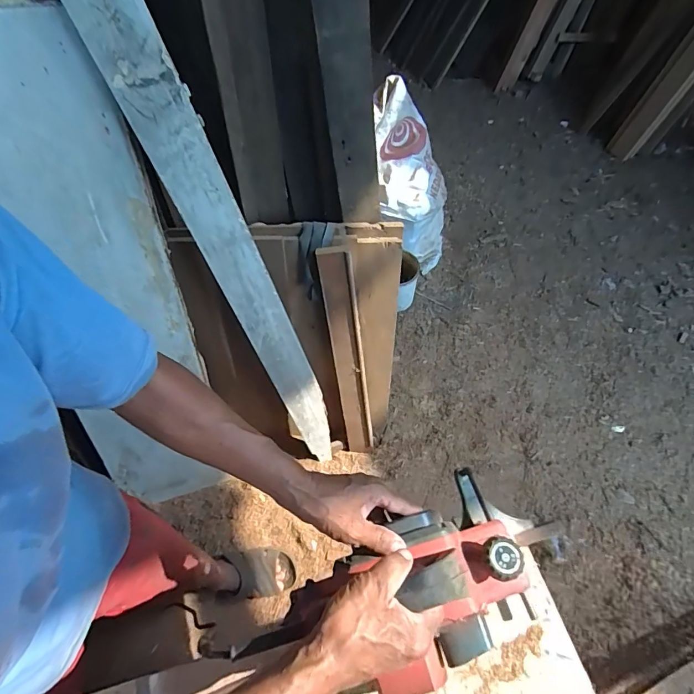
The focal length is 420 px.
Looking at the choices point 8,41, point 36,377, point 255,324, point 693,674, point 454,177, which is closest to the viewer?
point 36,377

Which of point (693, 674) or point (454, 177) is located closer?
point (693, 674)

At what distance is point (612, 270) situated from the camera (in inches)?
71.41

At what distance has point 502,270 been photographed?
1.80 metres

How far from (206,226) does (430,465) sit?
97.0 centimetres

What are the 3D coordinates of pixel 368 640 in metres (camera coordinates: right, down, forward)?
(0.017, 0.237, 0.335)

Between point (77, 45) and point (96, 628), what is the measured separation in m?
1.20

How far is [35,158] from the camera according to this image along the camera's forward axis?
26.25 inches

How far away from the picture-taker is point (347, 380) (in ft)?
3.72

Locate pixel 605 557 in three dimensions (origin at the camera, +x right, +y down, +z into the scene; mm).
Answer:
(722, 587, 1163)

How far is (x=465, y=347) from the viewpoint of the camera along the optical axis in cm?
154.6

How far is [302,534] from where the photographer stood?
1.19 meters

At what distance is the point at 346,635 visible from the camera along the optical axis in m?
0.33

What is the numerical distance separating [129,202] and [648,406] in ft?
5.43

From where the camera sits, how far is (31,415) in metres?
0.30

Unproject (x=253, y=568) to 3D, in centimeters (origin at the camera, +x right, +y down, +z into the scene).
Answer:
(-25.7, 61.1, 114.8)

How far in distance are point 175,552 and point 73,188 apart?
64.5cm

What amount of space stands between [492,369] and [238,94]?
116.3 cm

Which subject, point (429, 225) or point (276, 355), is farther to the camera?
point (429, 225)

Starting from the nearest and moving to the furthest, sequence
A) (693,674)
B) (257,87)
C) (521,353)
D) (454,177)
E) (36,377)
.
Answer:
(36,377), (693,674), (257,87), (521,353), (454,177)

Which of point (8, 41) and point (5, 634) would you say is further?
point (8, 41)

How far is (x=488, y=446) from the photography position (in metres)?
1.36

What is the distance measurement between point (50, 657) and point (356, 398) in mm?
828
